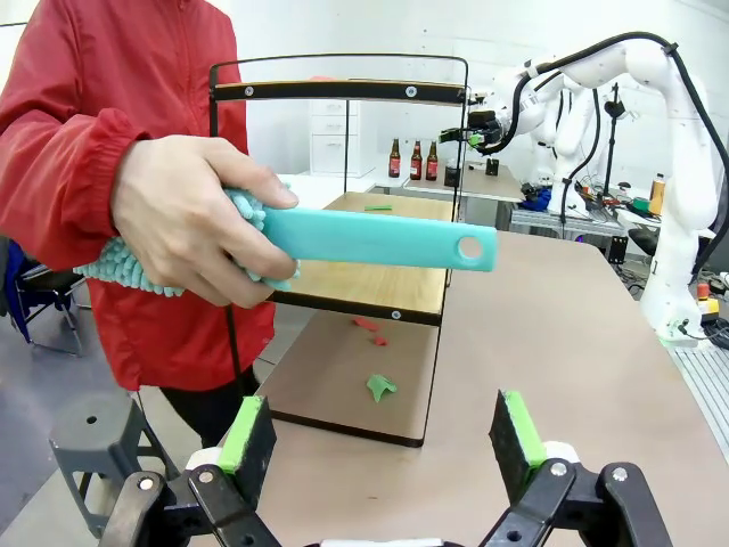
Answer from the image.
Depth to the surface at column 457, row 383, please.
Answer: 503mm.
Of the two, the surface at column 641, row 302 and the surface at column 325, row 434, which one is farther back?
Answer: The surface at column 641, row 302.
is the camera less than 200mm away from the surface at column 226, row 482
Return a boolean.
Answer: True
